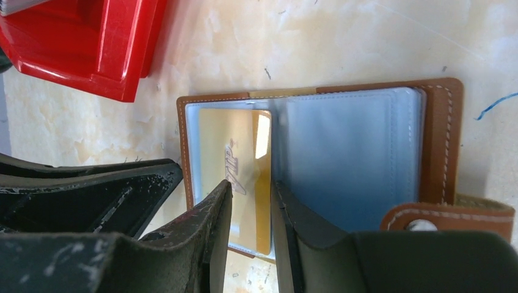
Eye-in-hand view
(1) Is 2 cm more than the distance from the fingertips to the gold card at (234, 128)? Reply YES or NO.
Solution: NO
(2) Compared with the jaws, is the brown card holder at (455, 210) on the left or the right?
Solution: right
